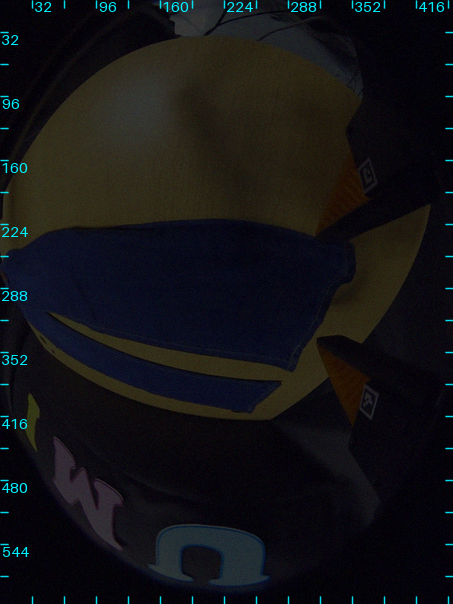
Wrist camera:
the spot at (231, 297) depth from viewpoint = 19.5 cm
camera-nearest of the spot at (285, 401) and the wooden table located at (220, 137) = the wooden table located at (220, 137)
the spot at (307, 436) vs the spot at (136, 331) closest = the spot at (136, 331)
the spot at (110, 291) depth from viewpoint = 19.8 cm
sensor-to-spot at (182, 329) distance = 24.1 cm
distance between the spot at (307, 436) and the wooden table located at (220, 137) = 80.3 cm
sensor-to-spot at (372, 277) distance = 16.9 cm
